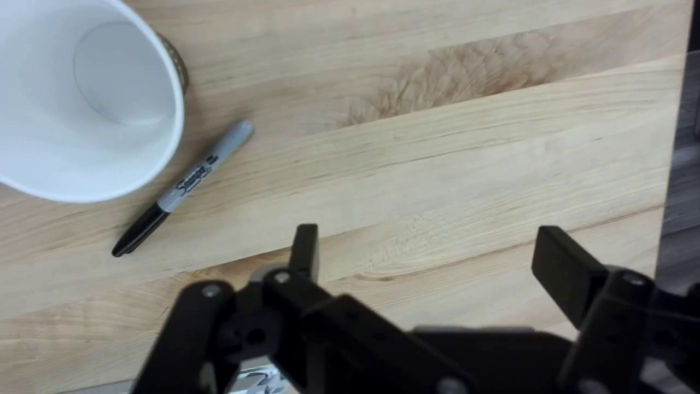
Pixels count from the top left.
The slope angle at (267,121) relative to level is 0°.
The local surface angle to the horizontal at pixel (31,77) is 87°.
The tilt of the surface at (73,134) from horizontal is 86°.
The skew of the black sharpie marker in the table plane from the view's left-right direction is 41°.
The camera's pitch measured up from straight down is 24°.
